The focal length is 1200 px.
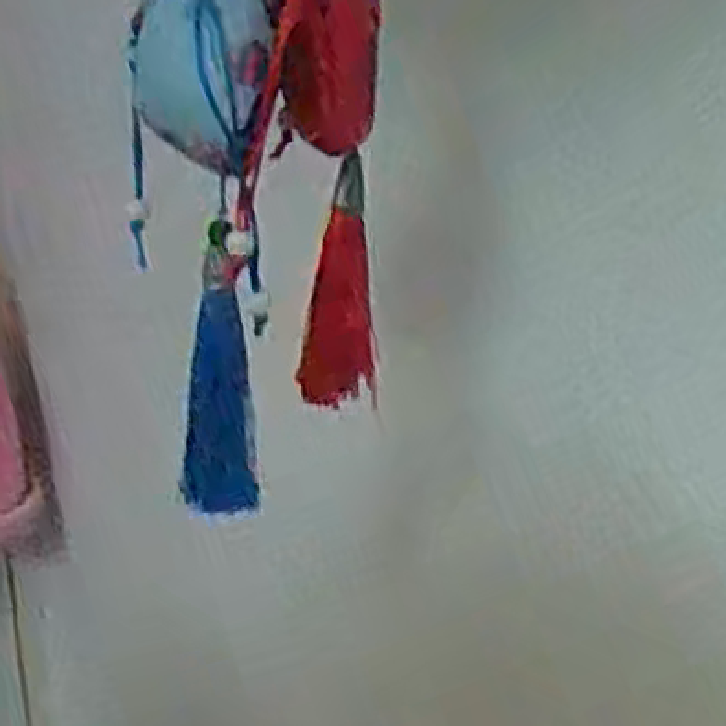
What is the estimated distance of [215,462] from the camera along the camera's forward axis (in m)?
0.42

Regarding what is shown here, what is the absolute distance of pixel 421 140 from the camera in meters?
0.61

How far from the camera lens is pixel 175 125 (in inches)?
13.44

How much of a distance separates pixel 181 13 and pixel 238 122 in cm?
3.0

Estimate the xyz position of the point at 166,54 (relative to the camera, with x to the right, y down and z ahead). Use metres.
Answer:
(-0.052, -0.081, 0.333)

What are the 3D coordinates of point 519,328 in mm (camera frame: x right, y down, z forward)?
(72, -15, 563)

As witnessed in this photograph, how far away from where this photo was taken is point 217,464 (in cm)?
41.9

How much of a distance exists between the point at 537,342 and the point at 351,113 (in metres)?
0.24

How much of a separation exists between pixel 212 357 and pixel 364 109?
3.78 inches

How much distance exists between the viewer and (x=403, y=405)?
0.59 metres

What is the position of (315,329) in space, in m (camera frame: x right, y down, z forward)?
(-0.016, -0.010, 0.402)

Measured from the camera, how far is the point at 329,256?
381 millimetres

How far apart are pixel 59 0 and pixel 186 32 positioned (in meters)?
0.13

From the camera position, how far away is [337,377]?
41.2 cm

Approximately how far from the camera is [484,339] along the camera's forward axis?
1.873ft

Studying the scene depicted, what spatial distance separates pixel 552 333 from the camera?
0.56 metres
